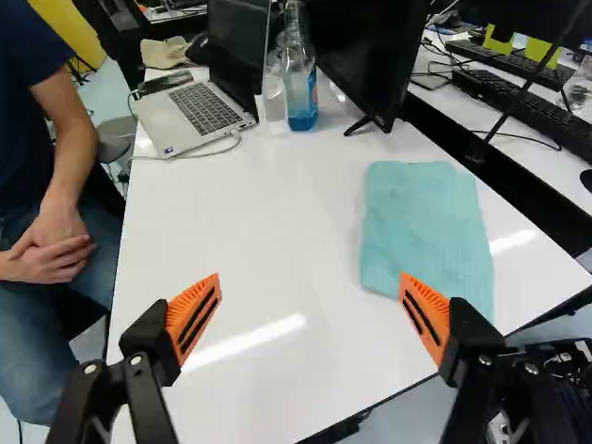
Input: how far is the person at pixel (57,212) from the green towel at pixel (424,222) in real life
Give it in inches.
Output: 28.8 inches
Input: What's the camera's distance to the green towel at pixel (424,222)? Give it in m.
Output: 0.314 meters
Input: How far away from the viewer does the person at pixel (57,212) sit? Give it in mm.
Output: 506 millimeters
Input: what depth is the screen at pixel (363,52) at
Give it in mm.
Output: 430 millimeters
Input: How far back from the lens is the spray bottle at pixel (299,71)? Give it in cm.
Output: 43.8 centimeters
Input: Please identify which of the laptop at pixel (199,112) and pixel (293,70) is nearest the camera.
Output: pixel (293,70)
